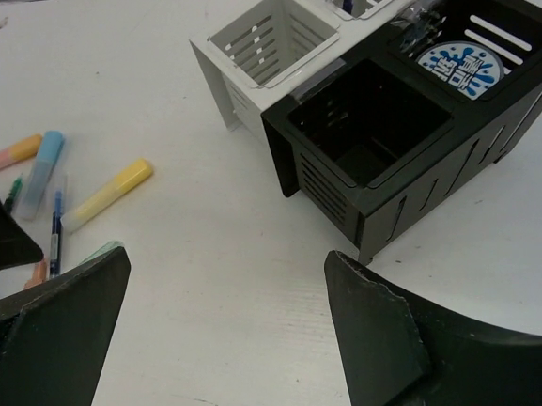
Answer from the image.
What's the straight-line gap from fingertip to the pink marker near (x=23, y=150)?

43.1 cm from the fingertips.

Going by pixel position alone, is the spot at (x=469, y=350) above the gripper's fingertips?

No.

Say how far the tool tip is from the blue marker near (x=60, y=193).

Something like 36.0 cm.

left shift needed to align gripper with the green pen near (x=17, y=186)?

yes

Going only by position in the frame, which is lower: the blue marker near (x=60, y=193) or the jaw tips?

In the frame, the jaw tips appear lower than the blue marker near (x=60, y=193).

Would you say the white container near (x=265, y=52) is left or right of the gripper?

Pretty sure it's right.

